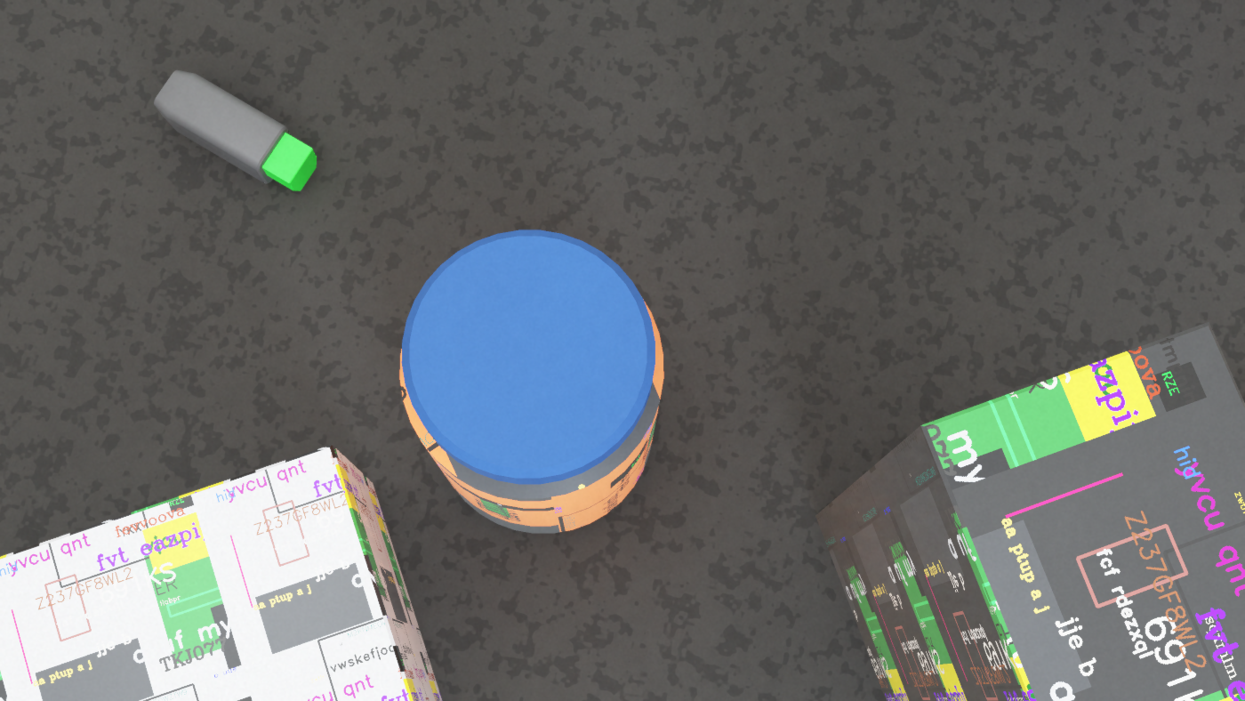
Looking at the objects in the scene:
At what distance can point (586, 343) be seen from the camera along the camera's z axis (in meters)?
0.391

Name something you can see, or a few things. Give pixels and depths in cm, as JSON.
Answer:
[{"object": "jar", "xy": [534, 379], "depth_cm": 38.9}]

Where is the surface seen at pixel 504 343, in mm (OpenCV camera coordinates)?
(-27, -2, 390)

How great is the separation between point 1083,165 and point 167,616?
30.3cm

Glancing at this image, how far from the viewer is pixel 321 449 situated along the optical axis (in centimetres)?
42.1

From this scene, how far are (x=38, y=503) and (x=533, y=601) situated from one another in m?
0.149

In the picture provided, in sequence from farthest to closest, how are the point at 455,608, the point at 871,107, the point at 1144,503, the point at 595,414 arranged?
the point at 871,107, the point at 455,608, the point at 595,414, the point at 1144,503

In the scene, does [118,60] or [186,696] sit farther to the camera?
[118,60]

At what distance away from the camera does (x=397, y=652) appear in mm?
411

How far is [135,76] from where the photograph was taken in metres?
0.522

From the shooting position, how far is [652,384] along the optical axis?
0.407 meters

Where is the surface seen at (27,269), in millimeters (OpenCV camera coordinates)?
(-181, -24, 509)

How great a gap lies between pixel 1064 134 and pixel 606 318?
0.201 m

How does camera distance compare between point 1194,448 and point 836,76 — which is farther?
point 836,76

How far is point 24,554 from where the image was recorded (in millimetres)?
414

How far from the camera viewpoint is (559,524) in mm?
468

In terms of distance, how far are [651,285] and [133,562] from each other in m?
0.177

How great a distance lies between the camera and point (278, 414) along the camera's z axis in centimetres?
50.1
